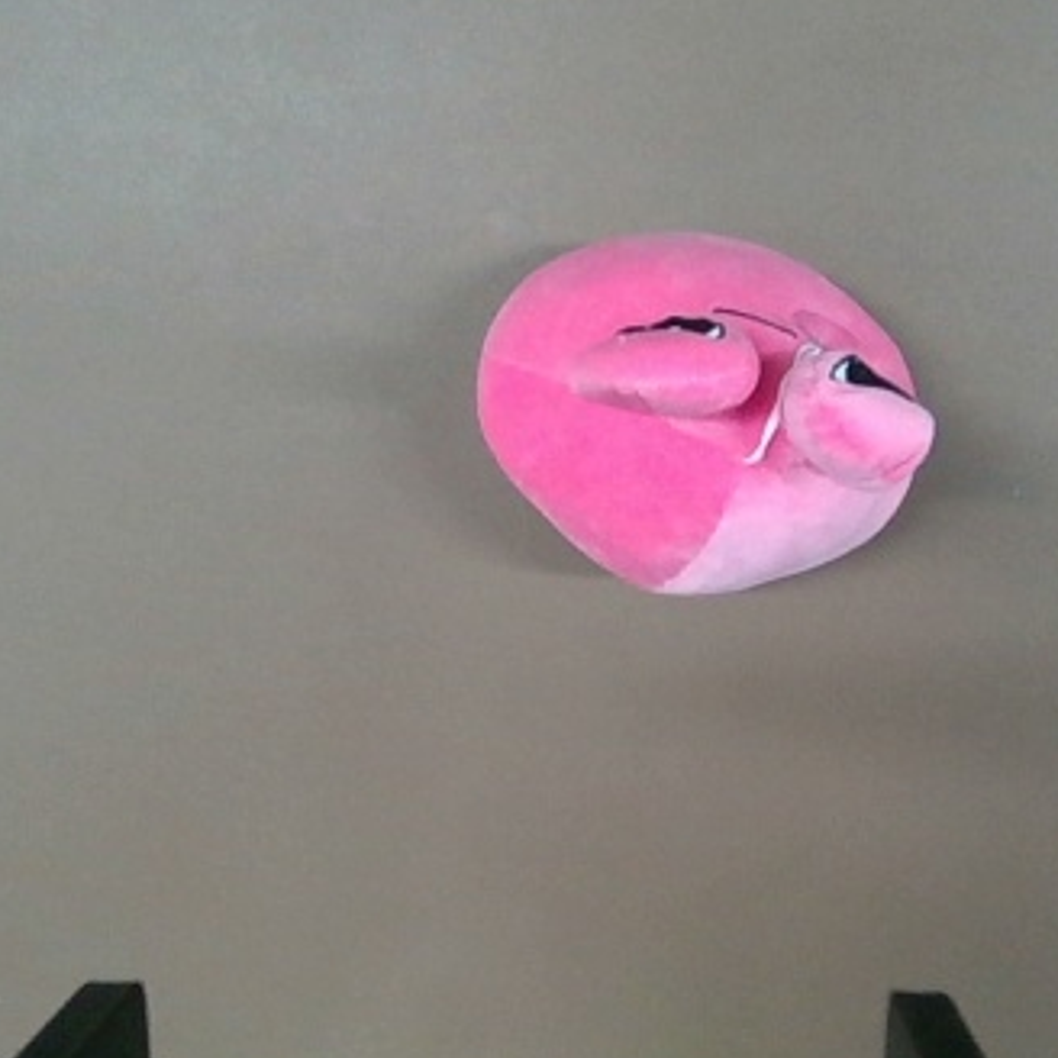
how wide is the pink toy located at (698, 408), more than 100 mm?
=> yes
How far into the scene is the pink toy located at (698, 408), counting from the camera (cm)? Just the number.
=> 41.5
